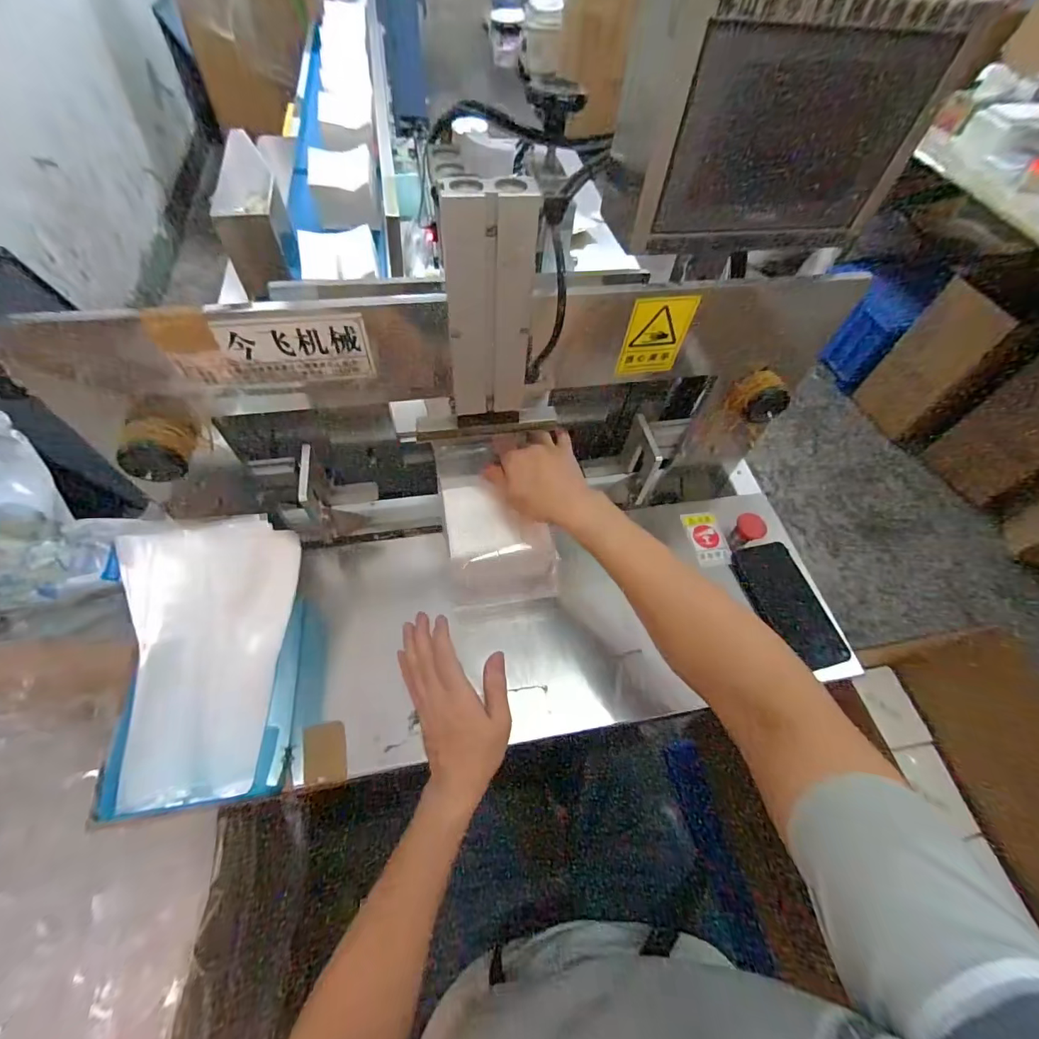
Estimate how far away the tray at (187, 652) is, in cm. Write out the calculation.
Opposite edges: (214, 521), (191, 808)
Physical size: about 28.3 cm
Apparent size = sqrt((214 - 191)^2 + (808 - 521)^2) = 288 px
Focal length: about 450 px
Depth = focal length * physical size / apparent size = 450 * 28.3 / 288 = 44.2 cm
